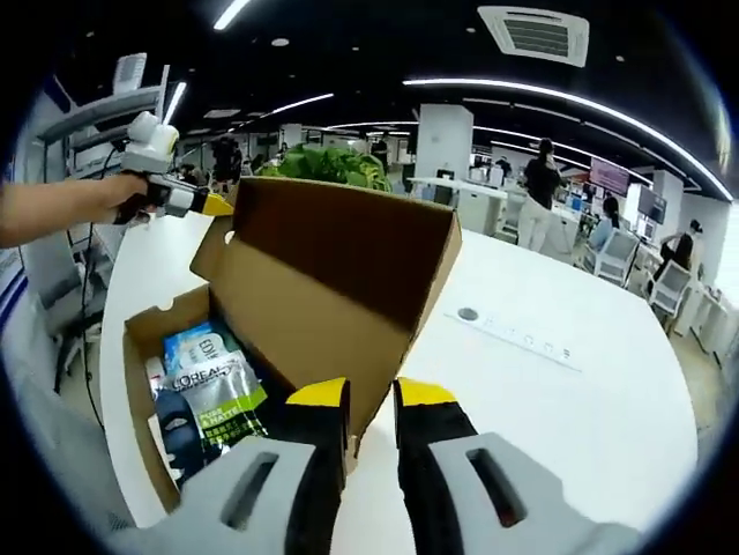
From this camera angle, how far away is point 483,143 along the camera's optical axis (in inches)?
208.17

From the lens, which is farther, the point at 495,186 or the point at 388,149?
the point at 388,149

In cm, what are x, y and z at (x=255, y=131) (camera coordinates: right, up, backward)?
(-299.6, 370.0, -504.8)

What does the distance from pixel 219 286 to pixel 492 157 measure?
22.104ft

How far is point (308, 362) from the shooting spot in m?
0.183

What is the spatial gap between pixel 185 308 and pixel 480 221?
10.073 feet

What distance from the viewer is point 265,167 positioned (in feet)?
1.907

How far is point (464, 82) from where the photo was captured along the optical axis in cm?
283.2

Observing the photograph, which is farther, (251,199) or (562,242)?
(562,242)

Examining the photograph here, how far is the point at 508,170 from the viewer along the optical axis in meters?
4.696

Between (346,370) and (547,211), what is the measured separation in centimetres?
268.4

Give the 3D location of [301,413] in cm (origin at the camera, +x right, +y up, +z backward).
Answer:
(-2.5, -5.0, -7.5)

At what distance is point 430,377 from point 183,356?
1.078ft

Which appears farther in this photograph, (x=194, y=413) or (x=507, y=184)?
(x=507, y=184)

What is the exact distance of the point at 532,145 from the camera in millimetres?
4573

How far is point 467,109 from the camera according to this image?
4.499 meters

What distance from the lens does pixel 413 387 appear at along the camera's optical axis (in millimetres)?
94

